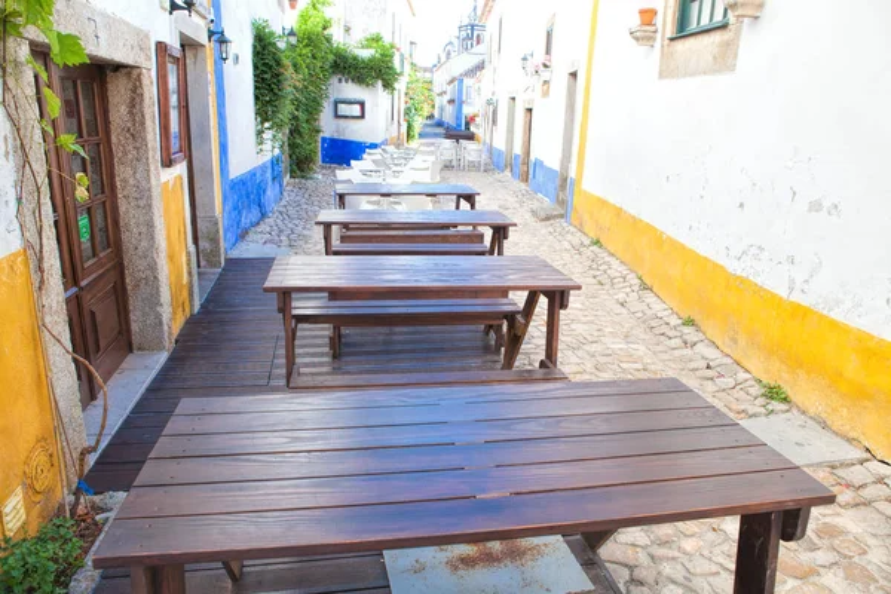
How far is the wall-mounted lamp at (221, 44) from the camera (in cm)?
667.0
